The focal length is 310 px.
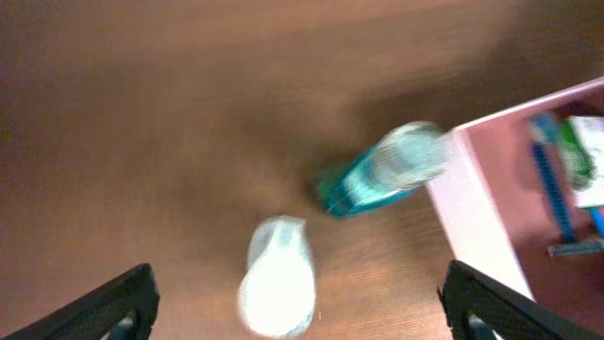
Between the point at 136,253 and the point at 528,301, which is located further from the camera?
the point at 136,253

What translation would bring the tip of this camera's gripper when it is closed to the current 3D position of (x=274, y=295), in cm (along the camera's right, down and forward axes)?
(-1.3, 2.8, 5.6)

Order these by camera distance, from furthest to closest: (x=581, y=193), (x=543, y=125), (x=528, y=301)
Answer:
(x=543, y=125) → (x=581, y=193) → (x=528, y=301)

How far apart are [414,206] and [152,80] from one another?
0.330m

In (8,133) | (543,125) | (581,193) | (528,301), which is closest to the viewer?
(528,301)

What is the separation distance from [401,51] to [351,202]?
0.244 m

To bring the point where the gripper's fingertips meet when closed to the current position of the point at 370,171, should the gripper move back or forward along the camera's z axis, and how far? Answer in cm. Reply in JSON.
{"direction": "forward", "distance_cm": 8.6}

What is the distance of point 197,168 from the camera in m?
0.336

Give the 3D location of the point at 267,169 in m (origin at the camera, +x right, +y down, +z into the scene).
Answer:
(-0.039, -0.001, 0.335)

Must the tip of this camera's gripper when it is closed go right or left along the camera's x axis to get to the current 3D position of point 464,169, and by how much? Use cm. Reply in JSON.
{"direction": "right", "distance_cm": 13.3}

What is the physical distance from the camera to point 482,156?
1.088 feet

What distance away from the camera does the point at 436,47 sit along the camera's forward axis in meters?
0.360

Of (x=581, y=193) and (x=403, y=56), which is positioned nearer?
(x=581, y=193)

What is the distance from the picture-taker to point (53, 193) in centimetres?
33.3

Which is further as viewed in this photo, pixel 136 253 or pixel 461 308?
pixel 136 253

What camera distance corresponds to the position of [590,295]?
0.991 feet

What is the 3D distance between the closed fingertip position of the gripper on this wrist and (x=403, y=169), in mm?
87

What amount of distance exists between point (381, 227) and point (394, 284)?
59 mm

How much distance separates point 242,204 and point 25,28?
34.7 cm

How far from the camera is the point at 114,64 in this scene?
36.1 cm

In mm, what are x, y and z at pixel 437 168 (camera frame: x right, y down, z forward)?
(68, -1, 154)

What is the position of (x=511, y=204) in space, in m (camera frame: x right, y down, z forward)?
(0.221, 0.036, 0.321)

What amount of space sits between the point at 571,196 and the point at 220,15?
443 millimetres

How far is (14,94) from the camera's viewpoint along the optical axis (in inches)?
13.98

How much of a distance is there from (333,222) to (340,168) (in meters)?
0.058

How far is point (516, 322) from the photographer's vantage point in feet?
0.209

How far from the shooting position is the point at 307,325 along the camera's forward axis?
303 millimetres
